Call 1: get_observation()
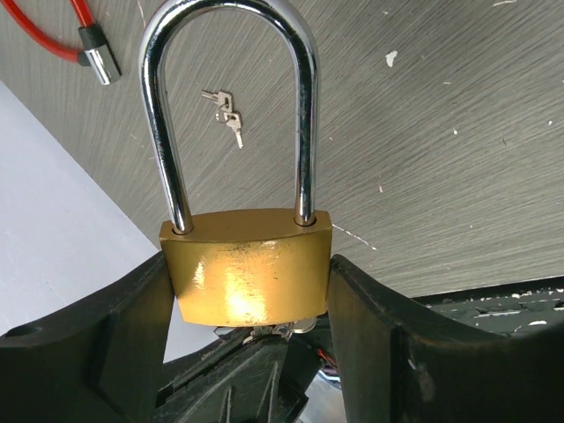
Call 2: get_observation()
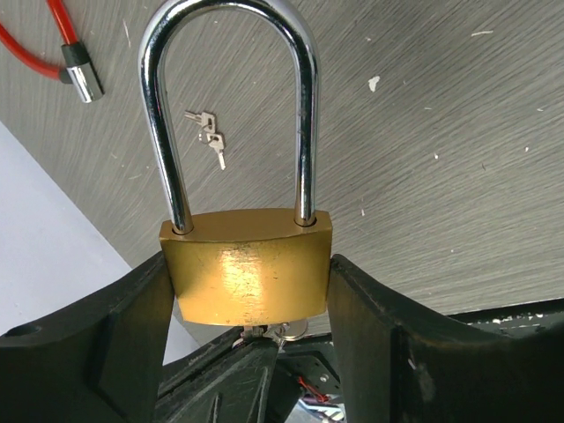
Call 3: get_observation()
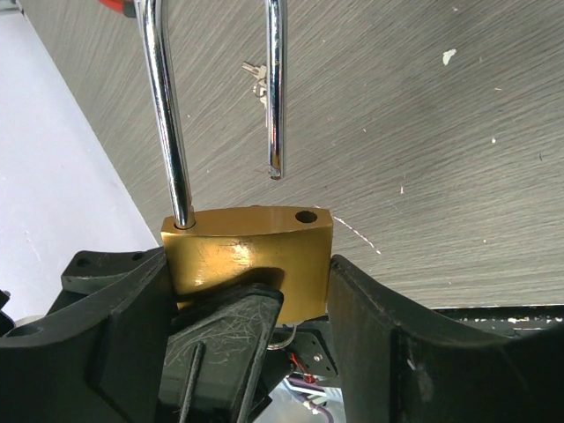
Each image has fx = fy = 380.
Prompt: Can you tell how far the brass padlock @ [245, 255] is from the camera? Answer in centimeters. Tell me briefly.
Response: 12.7 cm from the camera.

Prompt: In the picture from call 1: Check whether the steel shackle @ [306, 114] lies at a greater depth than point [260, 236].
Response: no

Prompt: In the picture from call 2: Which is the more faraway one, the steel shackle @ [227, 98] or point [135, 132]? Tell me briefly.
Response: Probably point [135, 132].

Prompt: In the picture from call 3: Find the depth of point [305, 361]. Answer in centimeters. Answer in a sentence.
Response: It's roughly 51.5 cm from the lens.

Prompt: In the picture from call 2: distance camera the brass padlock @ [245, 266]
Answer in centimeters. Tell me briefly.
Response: 13.1 cm or so.

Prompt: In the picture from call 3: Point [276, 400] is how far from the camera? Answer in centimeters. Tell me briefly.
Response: Maybe 64.4 cm.

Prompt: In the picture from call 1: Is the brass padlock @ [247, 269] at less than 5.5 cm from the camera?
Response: no

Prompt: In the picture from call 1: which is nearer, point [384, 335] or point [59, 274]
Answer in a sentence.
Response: Pretty sure it's point [384, 335].

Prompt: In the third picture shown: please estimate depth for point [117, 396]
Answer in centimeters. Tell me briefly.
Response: About 8.4 cm from the camera.

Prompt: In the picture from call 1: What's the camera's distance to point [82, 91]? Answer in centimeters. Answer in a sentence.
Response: I'd say 50.4 cm.

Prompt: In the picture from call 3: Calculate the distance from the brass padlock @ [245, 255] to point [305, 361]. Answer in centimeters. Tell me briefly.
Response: Looks like 43.4 cm.

